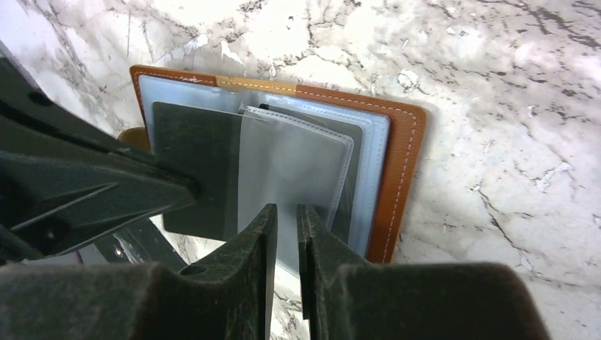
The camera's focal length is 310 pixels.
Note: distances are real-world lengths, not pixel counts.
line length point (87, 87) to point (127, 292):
31 cm.
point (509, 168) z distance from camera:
11 cm.
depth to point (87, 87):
27 cm.
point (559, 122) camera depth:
10 cm.
